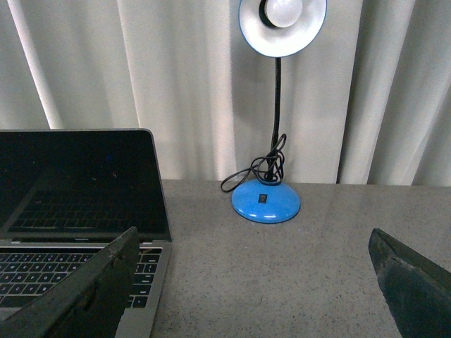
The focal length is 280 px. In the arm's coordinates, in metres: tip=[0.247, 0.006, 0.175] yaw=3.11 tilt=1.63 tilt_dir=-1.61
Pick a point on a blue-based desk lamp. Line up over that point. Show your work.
Blue-based desk lamp: pixel (267, 201)
Going straight down, the gripper lands: below the image
Error right in the image ≈ 0.064 m
Error up in the image ≈ 0.374 m
Image right, in the arm's axes = (cos(yaw), sin(yaw)) = (cos(3.11), sin(3.11)) = (-1.000, 0.032)
Image up, in the arm's axes = (-sin(yaw), cos(yaw)) = (-0.032, -1.000)
Move = error right × image right + error up × image up = 0.064 × (-1.000, 0.032) + 0.374 × (-0.032, -1.000) = (-0.076, -0.372) m
Target = tip + move = (0.247, 0.006) + (-0.076, -0.372) = (0.171, -0.366) m
Distance to move = √((-0.076)² + (-0.372)²) = 0.380 m
Lined up to begin with (within 0.02 m)? 0.380 ≥ 0.02, so no
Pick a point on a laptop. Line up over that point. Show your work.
Laptop: pixel (48, 267)
Going straight down, the gripper lands: below the image
Error right in the image ≈ -0.289 m
Error up in the image ≈ 0.235 m
Image right, in the arm's axes = (cos(yaw), sin(yaw)) = (cos(3.11), sin(3.11)) = (-1.000, 0.032)
Image up, in the arm's axes = (-sin(yaw), cos(yaw)) = (-0.032, -1.000)
Move = error right × image right + error up × image up = -0.289 × (-1.000, 0.032) + 0.235 × (-0.032, -1.000) = (0.281, -0.244) m
Target = tip + move = (0.247, 0.006) + (0.281, -0.244) = (0.528, -0.238) m
Distance to move = √(0.281² + (-0.244)²) = 0.372 m
Lined up to begin with (within 0.02 m)? 0.372 ≥ 0.02, so no
